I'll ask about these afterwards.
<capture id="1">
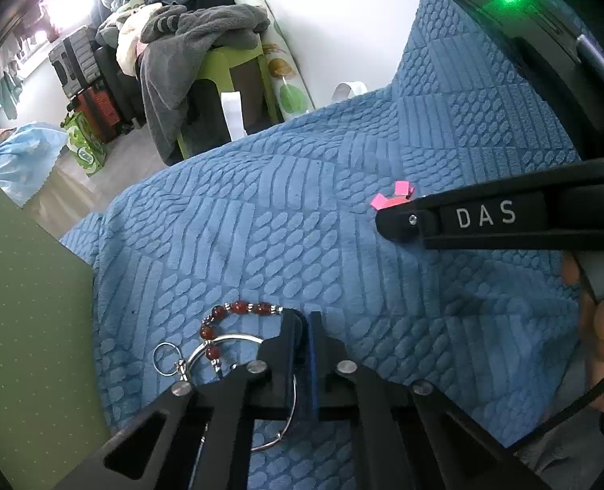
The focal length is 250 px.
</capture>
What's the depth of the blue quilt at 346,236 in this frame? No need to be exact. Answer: 157 mm.
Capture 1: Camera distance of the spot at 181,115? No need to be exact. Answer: 539 mm.
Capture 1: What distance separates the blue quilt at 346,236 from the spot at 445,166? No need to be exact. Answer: 133 mm.
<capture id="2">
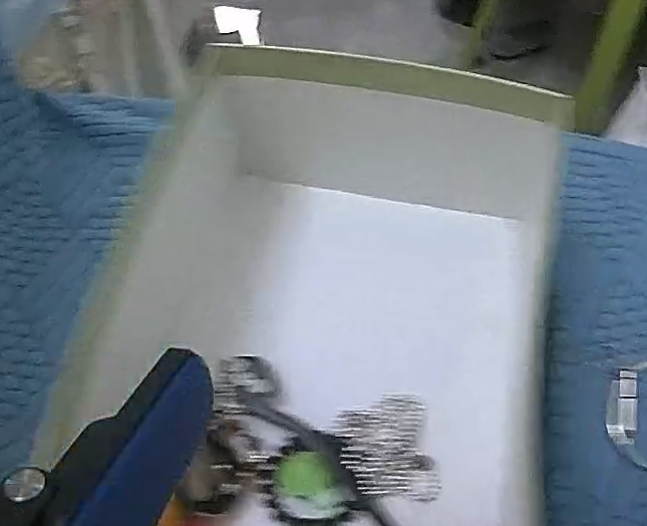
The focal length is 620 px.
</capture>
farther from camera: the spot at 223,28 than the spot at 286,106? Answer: Yes.
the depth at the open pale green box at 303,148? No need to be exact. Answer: 350 mm.
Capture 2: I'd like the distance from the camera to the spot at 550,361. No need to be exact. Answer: 315 mm.
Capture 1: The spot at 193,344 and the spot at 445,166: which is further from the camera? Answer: The spot at 445,166.
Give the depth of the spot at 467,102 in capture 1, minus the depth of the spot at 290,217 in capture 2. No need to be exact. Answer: -203 mm.
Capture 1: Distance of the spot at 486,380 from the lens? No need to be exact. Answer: 100 mm.
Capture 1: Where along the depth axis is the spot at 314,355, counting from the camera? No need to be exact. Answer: 86 mm.
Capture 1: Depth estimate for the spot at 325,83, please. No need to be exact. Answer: 554 mm.
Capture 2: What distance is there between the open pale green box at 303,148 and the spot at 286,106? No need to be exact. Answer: 34 mm.
